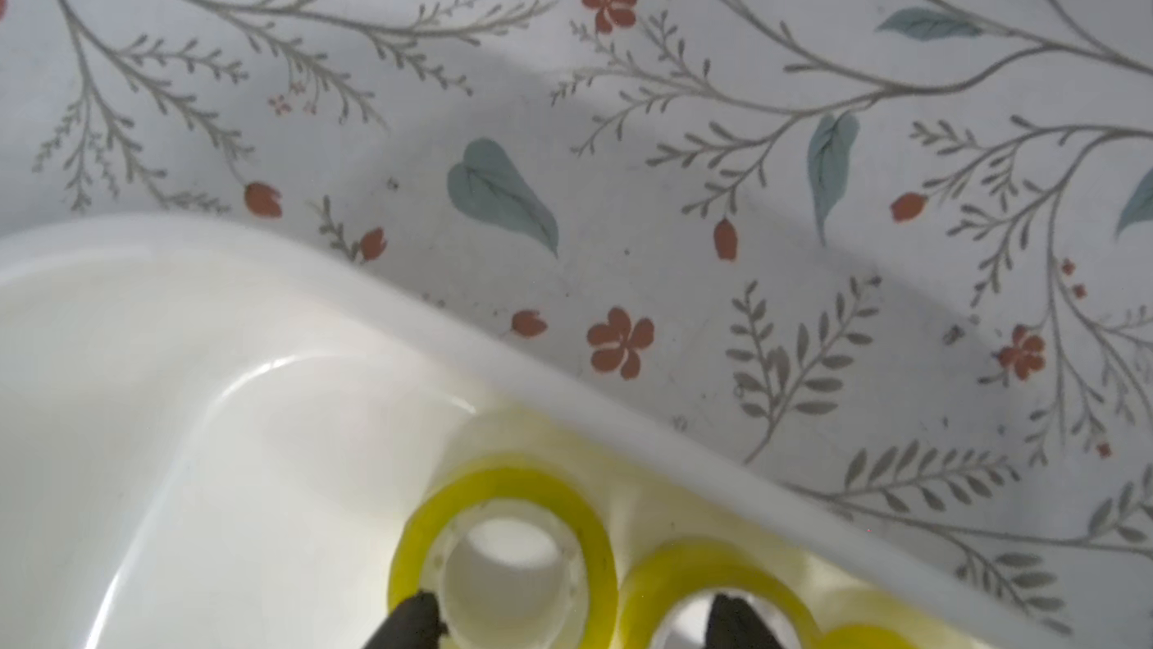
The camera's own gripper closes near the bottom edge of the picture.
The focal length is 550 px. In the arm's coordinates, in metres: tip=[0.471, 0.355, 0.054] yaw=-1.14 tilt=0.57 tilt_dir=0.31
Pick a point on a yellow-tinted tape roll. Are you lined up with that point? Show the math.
Yellow-tinted tape roll: pixel (512, 487)
Spot straight below the gripper: (575, 578)
Offset right in the image ≈ -0.014 m
Offset up in the image ≈ 0.017 m
Image right, in the arm's axes = (cos(yaw), sin(yaw)) = (cos(-1.14), sin(-1.14)) = (0.418, -0.909)
Image up, in the arm's axes = (-sin(yaw), cos(yaw)) = (0.909, 0.418)
Move = offset right · image right + offset up · image up = -0.014 · (0.418, -0.909) + 0.017 · (0.909, 0.418) = (0.010, 0.020) m
Target = tip + move = (0.471, 0.355) + (0.010, 0.020) = (0.481, 0.375) m
Length of the move = √(0.010² + 0.020²) = 0.022 m
Lined up (within 0.02 m)? 0.022 ≥ 0.02, so no
